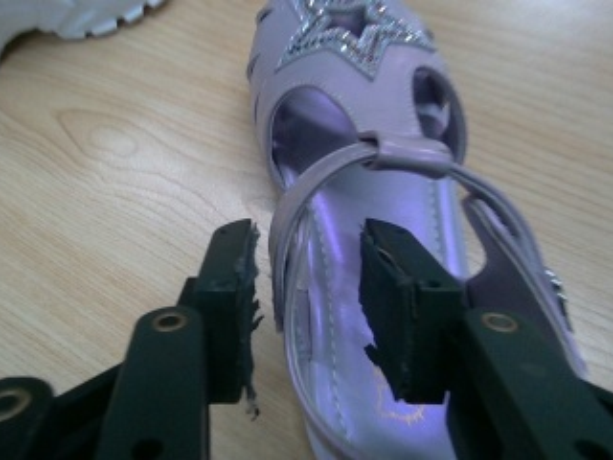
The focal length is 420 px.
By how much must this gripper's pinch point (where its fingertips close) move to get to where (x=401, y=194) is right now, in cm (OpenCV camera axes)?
(3.3, -1.9, 3.4)

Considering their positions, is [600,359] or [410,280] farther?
[600,359]

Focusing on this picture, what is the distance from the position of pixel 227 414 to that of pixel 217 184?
84 mm

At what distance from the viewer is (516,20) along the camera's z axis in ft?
0.629

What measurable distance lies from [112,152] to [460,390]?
15.8 centimetres

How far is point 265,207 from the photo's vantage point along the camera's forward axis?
15.9cm

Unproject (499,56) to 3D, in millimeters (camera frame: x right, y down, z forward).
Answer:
(82, -74, 184)

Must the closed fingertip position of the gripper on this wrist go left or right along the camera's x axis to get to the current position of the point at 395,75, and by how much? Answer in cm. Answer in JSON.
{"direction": "right", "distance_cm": 2.5}

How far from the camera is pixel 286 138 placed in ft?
0.477

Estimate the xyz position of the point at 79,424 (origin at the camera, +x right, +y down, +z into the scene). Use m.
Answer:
(-0.034, 0.029, 0.059)

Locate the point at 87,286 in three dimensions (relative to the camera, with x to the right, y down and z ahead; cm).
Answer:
(-8.2, 2.1, 14.8)

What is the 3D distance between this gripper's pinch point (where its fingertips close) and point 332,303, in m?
0.021

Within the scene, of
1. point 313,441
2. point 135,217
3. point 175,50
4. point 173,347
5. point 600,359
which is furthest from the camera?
point 175,50

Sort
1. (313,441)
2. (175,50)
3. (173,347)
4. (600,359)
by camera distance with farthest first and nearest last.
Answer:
(175,50)
(600,359)
(313,441)
(173,347)

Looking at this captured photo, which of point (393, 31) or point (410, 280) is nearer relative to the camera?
point (410, 280)

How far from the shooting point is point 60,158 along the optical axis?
0.170 metres

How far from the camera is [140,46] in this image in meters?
0.192

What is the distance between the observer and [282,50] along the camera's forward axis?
0.132 m

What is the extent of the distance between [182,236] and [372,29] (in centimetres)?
9.6

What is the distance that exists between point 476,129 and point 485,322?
0.121 m

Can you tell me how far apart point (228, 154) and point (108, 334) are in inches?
3.24

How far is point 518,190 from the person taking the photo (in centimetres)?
16.0

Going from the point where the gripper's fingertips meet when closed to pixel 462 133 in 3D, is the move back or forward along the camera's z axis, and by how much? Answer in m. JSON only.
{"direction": "forward", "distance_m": 0.026}

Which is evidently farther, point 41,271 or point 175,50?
point 175,50

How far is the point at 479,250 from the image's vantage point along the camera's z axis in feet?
0.474

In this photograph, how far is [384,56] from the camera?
12.0cm

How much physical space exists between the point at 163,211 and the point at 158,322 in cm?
9.9
